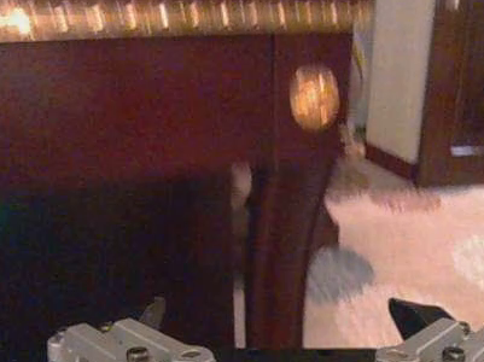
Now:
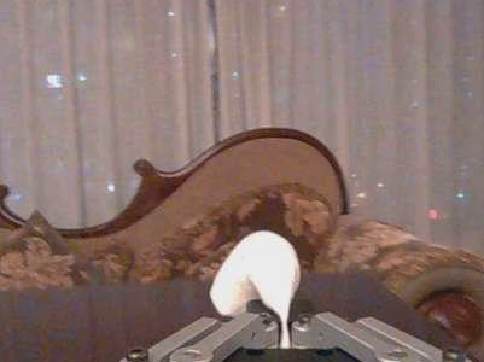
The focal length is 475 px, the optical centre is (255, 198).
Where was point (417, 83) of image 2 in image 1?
out of view
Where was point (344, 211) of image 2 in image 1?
hidden
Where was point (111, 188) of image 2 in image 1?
out of view
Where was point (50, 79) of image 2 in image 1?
out of view
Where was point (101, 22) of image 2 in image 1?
out of view
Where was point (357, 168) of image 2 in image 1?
out of view
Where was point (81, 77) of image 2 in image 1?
out of view
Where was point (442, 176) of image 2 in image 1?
out of view
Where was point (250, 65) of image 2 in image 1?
out of view
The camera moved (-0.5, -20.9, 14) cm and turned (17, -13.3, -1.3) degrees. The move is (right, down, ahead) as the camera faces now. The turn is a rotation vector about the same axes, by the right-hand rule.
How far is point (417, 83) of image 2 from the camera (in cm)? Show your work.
Match in image 1: out of view, so can't triangulate
Depth ~ 259.6 cm
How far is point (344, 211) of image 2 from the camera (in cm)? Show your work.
Match in image 1: hidden, so can't triangulate
Depth ~ 194.2 cm
